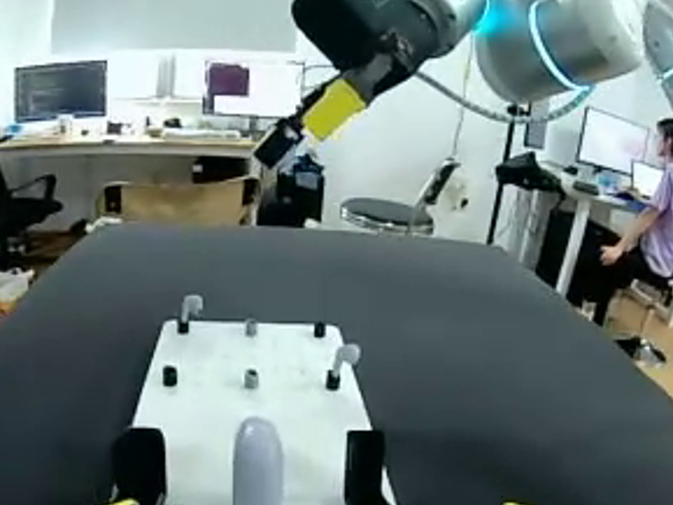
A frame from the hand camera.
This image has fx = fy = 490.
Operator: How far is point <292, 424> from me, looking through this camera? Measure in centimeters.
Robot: About 30.8 centimeters
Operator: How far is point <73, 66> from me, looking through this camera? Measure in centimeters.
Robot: About 240.2 centimeters
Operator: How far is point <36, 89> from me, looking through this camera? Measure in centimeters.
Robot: About 238.2 centimeters
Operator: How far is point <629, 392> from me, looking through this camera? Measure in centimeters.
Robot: About 40.2 centimeters
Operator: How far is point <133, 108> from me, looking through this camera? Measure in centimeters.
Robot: About 271.4 centimeters
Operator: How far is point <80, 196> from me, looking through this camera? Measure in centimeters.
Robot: About 256.1 centimeters
